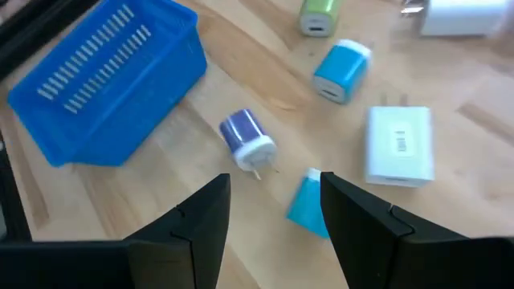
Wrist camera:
the purple-and-white plug block @ (246, 140) width estimate	0.027 metres
grip width for the teal block @ (341, 68)	0.032 metres
less depth (the white block @ (399, 144) vs the teal block @ (341, 68))	The white block
the purple-and-white plug block @ (246, 140) overall length	0.044 metres
